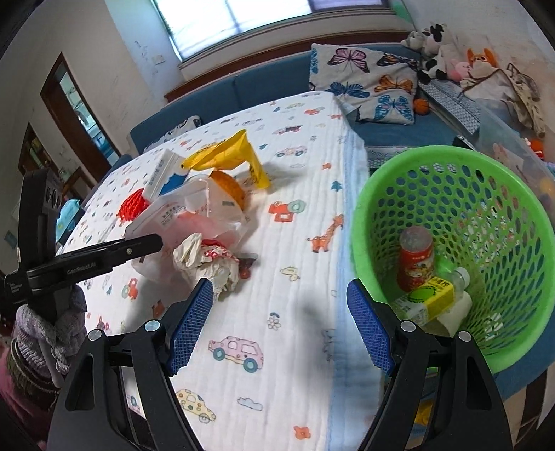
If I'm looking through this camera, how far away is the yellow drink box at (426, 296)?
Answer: 252 millimeters
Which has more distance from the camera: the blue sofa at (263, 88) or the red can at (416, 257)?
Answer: The blue sofa
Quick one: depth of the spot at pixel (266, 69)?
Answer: 1038 millimeters
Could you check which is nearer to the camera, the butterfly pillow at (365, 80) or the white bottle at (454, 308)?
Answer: The white bottle
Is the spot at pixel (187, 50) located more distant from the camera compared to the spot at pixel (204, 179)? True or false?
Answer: True
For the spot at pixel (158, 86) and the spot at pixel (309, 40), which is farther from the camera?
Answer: The spot at pixel (158, 86)
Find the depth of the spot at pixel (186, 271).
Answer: 188 millimeters
